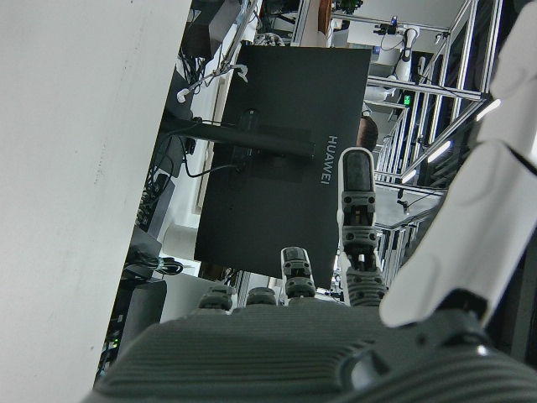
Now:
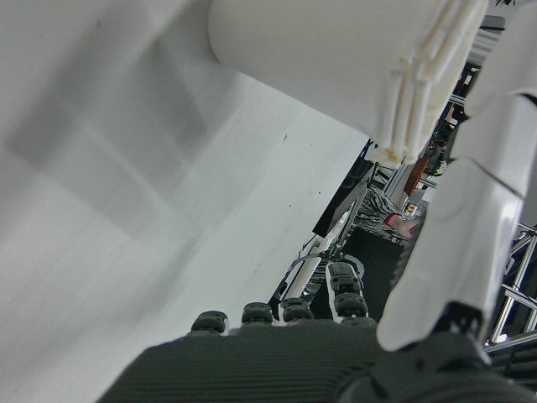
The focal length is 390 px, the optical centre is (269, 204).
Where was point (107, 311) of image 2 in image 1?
out of view
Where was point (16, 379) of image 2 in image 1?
out of view
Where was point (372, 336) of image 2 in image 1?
on the gripper
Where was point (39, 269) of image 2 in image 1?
out of view
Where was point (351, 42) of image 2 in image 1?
out of view
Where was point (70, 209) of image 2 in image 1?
out of view
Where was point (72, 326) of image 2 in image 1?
out of view
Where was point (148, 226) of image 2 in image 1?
out of view
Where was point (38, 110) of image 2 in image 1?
out of view
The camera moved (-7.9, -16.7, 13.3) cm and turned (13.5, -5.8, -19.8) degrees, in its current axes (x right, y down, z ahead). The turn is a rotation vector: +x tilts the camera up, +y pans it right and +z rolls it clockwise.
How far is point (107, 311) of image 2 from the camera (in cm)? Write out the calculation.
Match in image 1: out of view, so can't triangulate
Estimated depth ≈ 23.3 cm
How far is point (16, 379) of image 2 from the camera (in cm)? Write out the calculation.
Match in image 1: out of view, so can't triangulate
Estimated depth ≈ 19.1 cm
